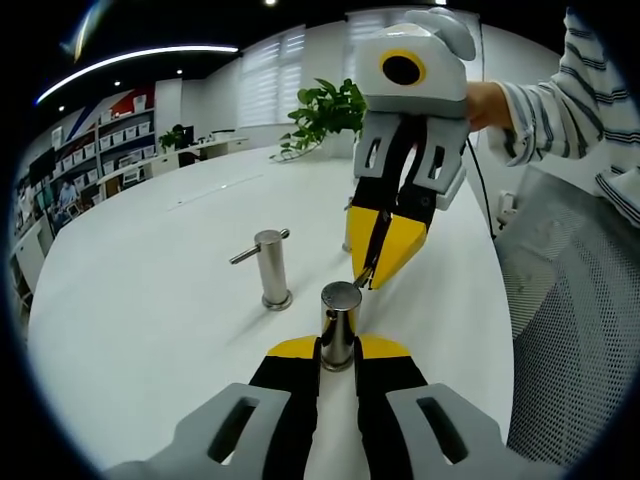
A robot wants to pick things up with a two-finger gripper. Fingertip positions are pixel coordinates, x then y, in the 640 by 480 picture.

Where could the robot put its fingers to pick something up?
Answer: [[249, 267], [288, 282]]

